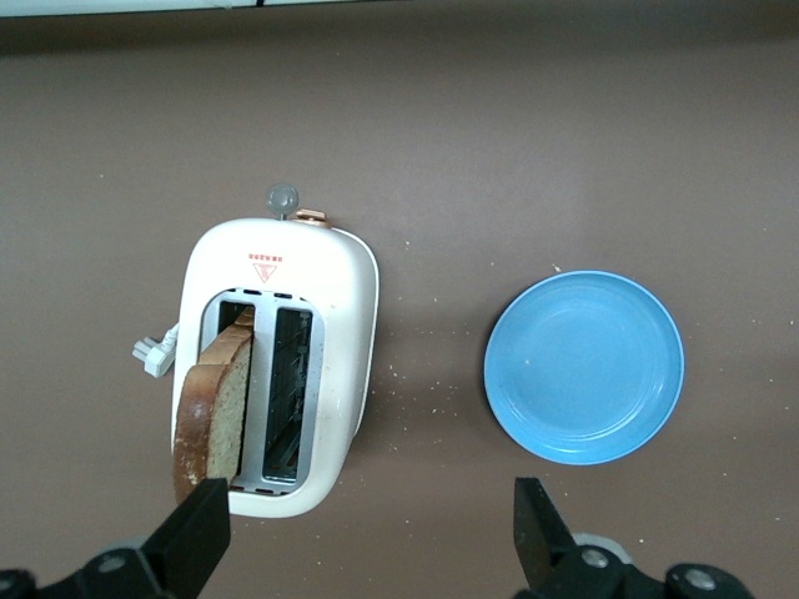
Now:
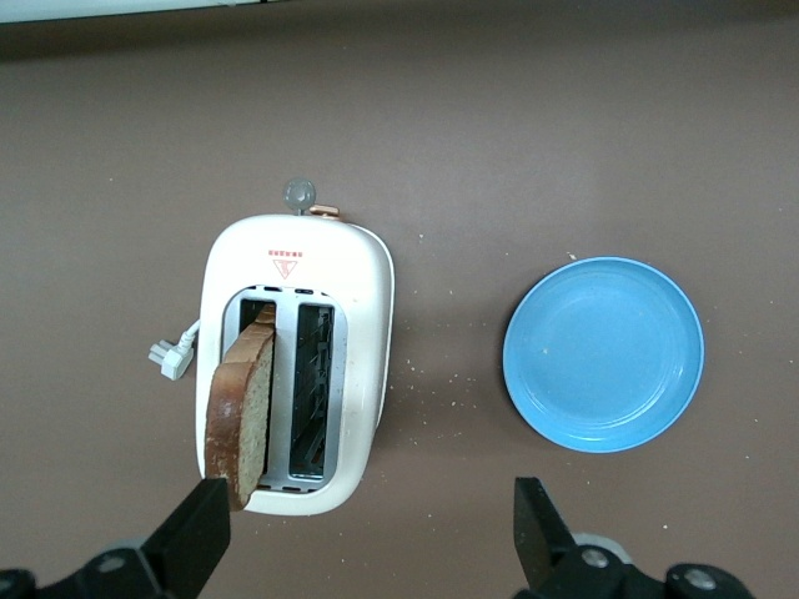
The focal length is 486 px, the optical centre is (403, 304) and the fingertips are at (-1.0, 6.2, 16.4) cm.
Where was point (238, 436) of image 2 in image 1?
[207, 438]
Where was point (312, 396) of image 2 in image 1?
[293, 398]
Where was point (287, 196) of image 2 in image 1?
[270, 201]
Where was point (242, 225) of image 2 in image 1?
[224, 227]
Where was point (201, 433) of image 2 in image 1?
[173, 434]
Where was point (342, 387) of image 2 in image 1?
[317, 392]
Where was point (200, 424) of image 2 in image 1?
[173, 425]
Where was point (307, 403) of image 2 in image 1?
[287, 406]
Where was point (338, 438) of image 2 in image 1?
[312, 442]
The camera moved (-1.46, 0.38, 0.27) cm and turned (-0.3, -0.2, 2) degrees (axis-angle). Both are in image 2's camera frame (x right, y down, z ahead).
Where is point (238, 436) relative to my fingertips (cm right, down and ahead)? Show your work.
In image 1: (207, 438)
Lens distortion: small
With the camera's turn undone = (207, 438) rotated by (0.3, 0.2, -2) degrees = (214, 442)
Disparity in x = 214 - 238 = -24 px
Pixels from centre = 214 - 403 = -189 px
Depth = (focal length * move right - pixels from centre * move ahead) / disparity = (486 * (-1.46) - (-189) * 0.27) / (-24) = (-709.56 - (-51.03)) / (-24) = -658.53 / (-24) = 27.4 cm
Right of the camera = (x - centre x) * depth / focal length = (238 - 403) * 27.4 / 486 = -9.3 cm
Down from the camera = (y - centre y) * depth / focal length = (436 - 304) * 27.4 / 486 = 7.4 cm
From the fingertips = (right, down, depth) - fingertips = (-9.3, 7.4, 27.4) - (-1.0, 6.2, 16.4) = (-8.3, 1.2, 11.0) cm
Is that point where the fingertips would close? no
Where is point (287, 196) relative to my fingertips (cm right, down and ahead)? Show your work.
In image 1: (270, 201)
Lens distortion: small
With the camera's turn undone = (270, 201) rotated by (0.3, 0.2, -2) degrees = (268, 203)
Disparity in x = 268 - 287 = -19 px
Pixels from centre = 268 - 403 = -135 px
Depth = (focal length * move right - pixels from centre * move ahead) / disparity = (486 * (-1.46) - (-135) * 0.27) / (-19) = (-709.56 - (-36.45)) / (-19) = -673.11 / (-19) = 35.4 cm
Right of the camera = (x - centre x) * depth / focal length = (287 - 403) * 35.4 / 486 = -8.4 cm
Down from the camera = (y - centre y) * depth / focal length = (196 - 304) * 35.4 / 486 = -7.9 cm
From the fingertips = (right, down, depth) - fingertips = (-8.4, -7.9, 35.4) - (-1.0, 6.2, 16.4) = (-7.4, -14.1, 19.0) cm
Is that point where the fingertips would close? no
